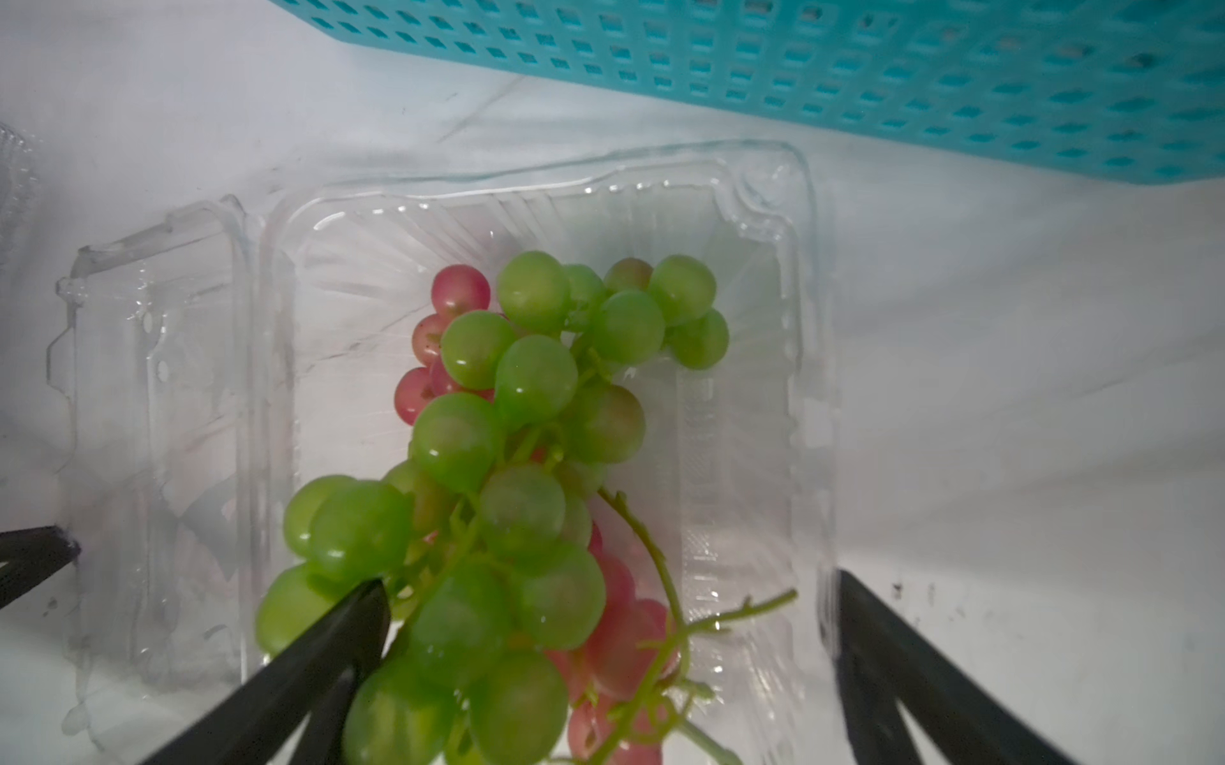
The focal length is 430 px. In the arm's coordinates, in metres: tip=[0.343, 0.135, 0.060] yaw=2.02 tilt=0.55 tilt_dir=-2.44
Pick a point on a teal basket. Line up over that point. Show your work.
Teal basket: at (1082, 86)
Where the gripper would land: (623, 540)
Offset right in the image ≈ 0.097 m
Offset up in the image ≈ 0.102 m
Image right, in the arm's axes = (cos(yaw), sin(yaw)) = (cos(2.02), sin(2.02)) = (-0.434, 0.901)
Image up, in the arm's axes = (-sin(yaw), cos(yaw)) = (-0.901, -0.434)
Move = offset right * image right + offset up * image up = 0.097 * (-0.434, 0.901) + 0.102 * (-0.901, -0.434) = (-0.134, 0.043) m
Target = tip + move = (0.343, 0.135) + (-0.134, 0.043) = (0.209, 0.178) m
Length of the move = sqrt((-0.134)^2 + 0.043^2) = 0.141 m
Lined up to begin with (within 0.02 m)? 0.141 >= 0.02, so no
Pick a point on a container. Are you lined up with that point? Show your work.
Container: at (231, 357)
Where the gripper would land: (623, 540)
Offset right in the image ≈ -0.153 m
Offset up in the image ≈ 0.058 m
Image right, in the arm's axes = (cos(yaw), sin(yaw)) = (cos(2.02), sin(2.02)) = (-0.434, 0.901)
Image up, in the arm's axes = (-sin(yaw), cos(yaw)) = (-0.901, -0.434)
Move = offset right * image right + offset up * image up = -0.153 * (-0.434, 0.901) + 0.058 * (-0.901, -0.434) = (0.014, -0.163) m
Target = tip + move = (0.343, 0.135) + (0.014, -0.163) = (0.357, -0.028) m
Length of the move = sqrt(0.014^2 + (-0.163)^2) = 0.164 m
Lined up (within 0.02 m)? 0.164 >= 0.02, so no
